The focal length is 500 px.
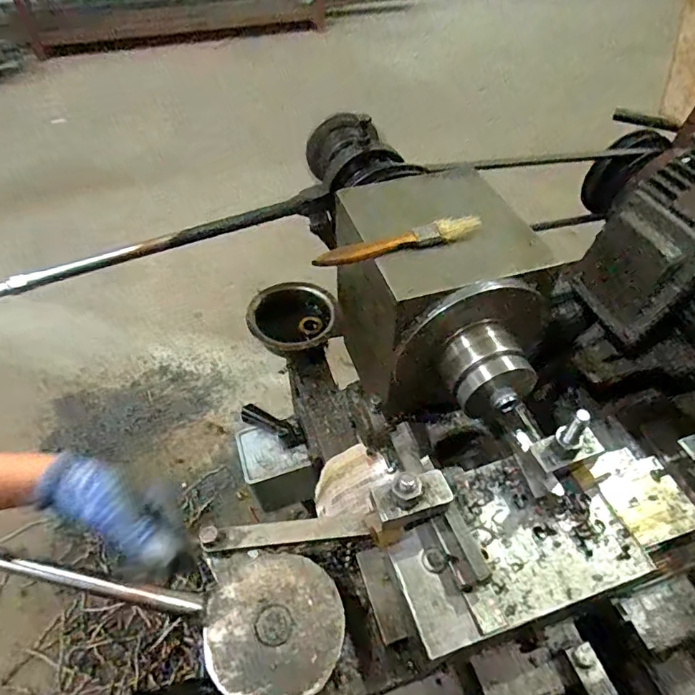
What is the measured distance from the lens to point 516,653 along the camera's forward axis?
1.223 ft

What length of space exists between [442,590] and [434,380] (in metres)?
0.23

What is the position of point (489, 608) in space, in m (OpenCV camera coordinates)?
(0.096, 0.176, 0.339)

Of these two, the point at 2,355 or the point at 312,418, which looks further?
the point at 2,355

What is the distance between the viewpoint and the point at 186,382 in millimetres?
1654

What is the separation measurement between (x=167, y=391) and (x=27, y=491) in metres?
1.28

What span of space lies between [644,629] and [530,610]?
118 millimetres

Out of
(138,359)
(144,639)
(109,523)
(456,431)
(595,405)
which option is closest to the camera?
(109,523)

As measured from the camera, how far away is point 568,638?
378 mm

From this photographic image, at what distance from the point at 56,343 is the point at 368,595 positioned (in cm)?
175.3

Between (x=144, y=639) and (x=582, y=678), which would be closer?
(x=582, y=678)

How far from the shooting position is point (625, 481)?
445mm

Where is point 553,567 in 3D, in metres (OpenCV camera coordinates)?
(0.148, 0.157, 0.359)

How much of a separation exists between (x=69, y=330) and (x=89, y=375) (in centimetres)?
27.4

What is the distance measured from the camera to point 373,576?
396 millimetres

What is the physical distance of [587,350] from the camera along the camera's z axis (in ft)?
2.12

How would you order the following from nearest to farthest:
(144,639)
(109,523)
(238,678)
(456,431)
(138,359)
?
(238,678) → (109,523) → (456,431) → (144,639) → (138,359)

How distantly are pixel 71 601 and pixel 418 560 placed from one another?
1164mm

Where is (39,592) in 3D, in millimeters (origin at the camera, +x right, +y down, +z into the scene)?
(-734, 584, 1192)

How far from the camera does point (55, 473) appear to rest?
0.41 meters

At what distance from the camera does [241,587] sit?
1.242ft

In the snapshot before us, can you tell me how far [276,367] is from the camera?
5.440ft

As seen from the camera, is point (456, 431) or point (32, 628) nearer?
point (456, 431)
